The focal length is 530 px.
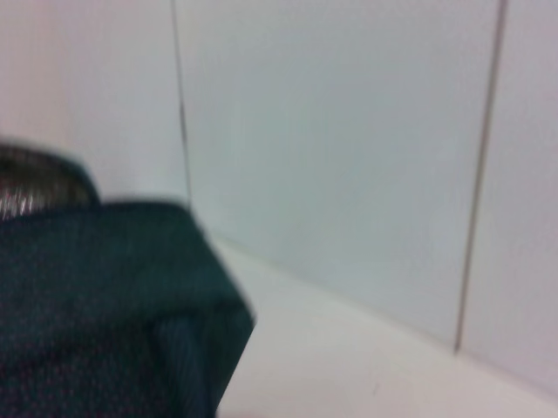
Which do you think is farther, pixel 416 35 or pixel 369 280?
pixel 369 280

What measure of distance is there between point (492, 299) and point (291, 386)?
16.3 cm

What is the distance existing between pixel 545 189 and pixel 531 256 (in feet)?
0.16

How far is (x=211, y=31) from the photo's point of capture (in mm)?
530

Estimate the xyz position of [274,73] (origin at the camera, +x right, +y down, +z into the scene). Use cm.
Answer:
(-1.0, -12.6, 48.4)

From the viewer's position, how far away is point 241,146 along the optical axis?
546 millimetres

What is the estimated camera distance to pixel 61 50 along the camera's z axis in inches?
30.78

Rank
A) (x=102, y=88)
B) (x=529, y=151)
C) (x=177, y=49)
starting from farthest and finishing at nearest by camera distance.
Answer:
1. (x=102, y=88)
2. (x=177, y=49)
3. (x=529, y=151)

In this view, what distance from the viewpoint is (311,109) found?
464 mm

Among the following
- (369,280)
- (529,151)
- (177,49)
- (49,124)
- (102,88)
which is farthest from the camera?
(49,124)

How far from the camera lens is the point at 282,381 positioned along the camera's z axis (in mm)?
404

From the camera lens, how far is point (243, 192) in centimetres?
56.7

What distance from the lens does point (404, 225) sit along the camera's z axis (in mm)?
431

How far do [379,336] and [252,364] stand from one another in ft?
0.38

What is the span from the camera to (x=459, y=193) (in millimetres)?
388

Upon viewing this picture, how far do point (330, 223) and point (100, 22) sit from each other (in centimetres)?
42.1

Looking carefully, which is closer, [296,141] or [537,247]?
[537,247]

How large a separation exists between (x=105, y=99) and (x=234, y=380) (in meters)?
0.47

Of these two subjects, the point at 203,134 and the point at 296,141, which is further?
the point at 203,134

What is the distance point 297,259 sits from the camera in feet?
1.76

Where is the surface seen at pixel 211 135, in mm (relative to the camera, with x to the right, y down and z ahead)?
(-81, -83, 579)

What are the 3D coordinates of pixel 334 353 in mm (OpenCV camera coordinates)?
(41, 118, 438)

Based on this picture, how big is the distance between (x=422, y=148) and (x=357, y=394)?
0.19m
